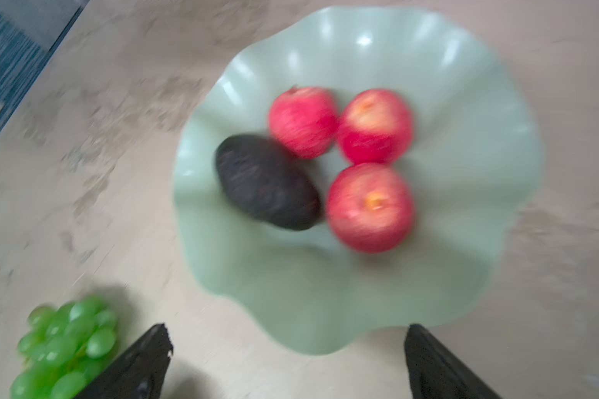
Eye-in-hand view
Question: which way do i move the gripper sideways to get away from the fruit bowl near <320, 293>?
Answer: Left.

Question: I need the image direction: is the avocado up or down from the fruit bowl near <320, 293> in this shot?
Answer: Up.

Question: Which side of the jaws is the avocado on in the picture, left or right?
Answer: Left.

